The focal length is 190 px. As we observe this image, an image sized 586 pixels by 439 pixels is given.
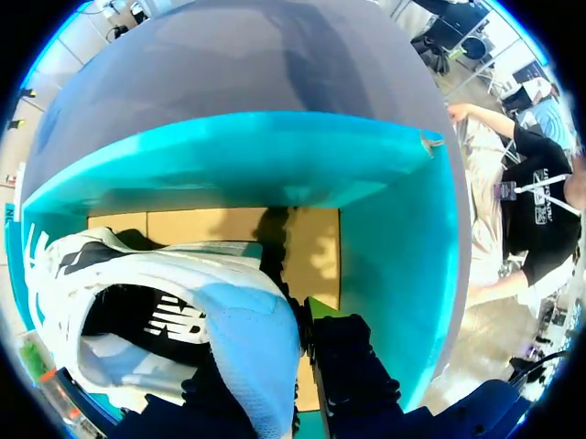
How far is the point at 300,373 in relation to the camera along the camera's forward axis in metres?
0.179

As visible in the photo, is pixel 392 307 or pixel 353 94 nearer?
pixel 392 307

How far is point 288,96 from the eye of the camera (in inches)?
7.72

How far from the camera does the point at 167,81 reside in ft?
0.615

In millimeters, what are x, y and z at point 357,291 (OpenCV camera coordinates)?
(52, 54, 141)

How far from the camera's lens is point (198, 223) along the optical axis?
7.12 inches

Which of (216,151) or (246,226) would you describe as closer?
(216,151)

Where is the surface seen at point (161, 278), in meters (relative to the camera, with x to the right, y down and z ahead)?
(-0.058, 0.024, 0.070)

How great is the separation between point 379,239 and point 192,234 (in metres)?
0.170

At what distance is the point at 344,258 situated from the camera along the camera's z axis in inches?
6.88

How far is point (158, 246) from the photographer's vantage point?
17.7 cm

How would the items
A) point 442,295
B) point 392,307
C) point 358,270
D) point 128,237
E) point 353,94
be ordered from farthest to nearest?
1. point 353,94
2. point 128,237
3. point 358,270
4. point 392,307
5. point 442,295

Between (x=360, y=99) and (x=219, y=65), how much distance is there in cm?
20.4

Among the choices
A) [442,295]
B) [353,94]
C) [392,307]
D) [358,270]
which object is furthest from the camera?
[353,94]

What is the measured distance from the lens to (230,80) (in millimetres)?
193

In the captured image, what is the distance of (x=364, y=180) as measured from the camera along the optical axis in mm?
94

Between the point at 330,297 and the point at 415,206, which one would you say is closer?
the point at 415,206

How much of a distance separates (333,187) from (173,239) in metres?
0.168

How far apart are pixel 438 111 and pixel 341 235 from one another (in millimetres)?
285

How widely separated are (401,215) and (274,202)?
0.338 feet

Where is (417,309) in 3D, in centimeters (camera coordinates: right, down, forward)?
(5.6, 3.8, 6.7)

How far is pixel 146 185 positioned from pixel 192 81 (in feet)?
0.703

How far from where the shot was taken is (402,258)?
8.3 centimetres
